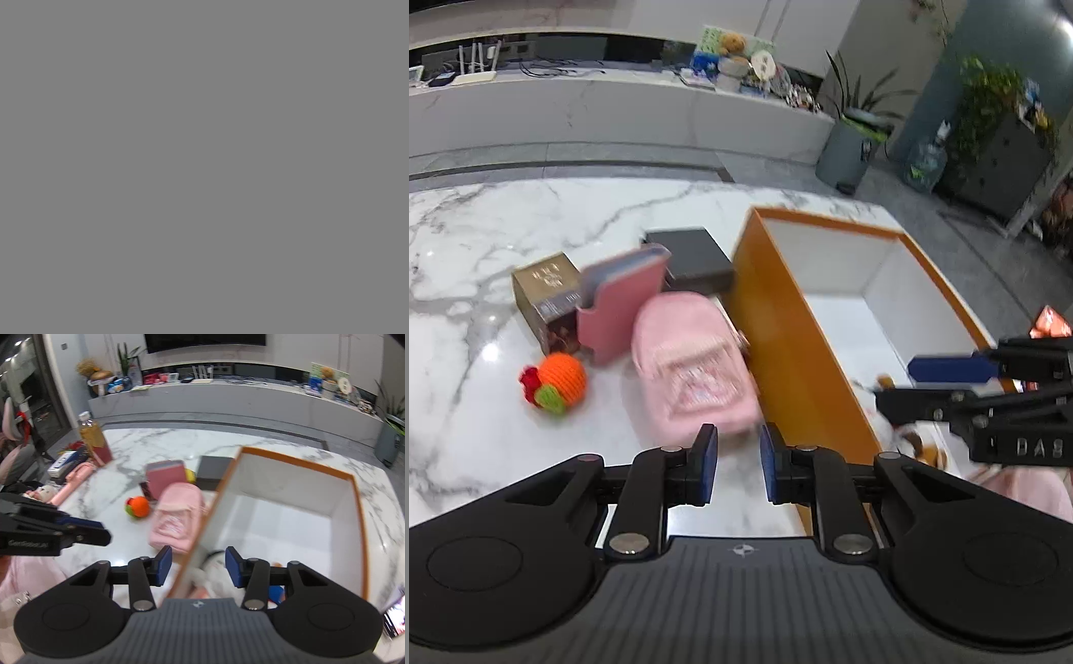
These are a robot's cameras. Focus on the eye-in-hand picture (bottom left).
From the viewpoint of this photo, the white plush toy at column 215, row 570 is 234 mm away.
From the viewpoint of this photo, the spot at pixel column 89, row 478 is 530 mm away.
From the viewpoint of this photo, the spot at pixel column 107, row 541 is 184 mm away.
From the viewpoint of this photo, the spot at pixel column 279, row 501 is 377 mm away.
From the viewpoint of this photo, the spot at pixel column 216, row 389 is 1507 mm away.
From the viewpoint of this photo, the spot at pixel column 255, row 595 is 63 mm away.
